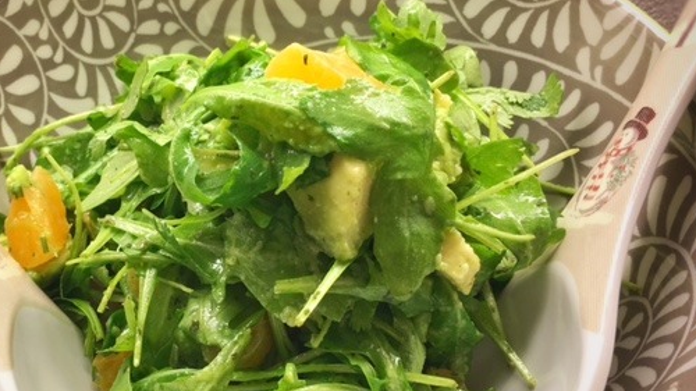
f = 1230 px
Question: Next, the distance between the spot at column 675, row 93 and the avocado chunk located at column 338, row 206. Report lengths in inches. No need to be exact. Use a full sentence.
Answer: The real-world distance between the spot at column 675, row 93 and the avocado chunk located at column 338, row 206 is approximately 4 inches.

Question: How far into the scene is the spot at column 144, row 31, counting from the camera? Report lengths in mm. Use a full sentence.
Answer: Measured from the camera, the spot at column 144, row 31 is 405 millimeters away.

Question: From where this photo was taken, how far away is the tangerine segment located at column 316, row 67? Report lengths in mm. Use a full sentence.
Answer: The camera sees the tangerine segment located at column 316, row 67 at a depth of 312 millimeters.

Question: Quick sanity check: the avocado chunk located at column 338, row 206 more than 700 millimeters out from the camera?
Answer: nope

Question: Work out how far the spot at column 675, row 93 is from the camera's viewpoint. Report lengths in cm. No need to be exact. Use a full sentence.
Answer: The camera sees the spot at column 675, row 93 at a depth of 32 centimeters.

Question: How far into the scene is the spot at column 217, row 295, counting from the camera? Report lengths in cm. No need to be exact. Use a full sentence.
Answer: The camera sees the spot at column 217, row 295 at a depth of 32 centimeters.

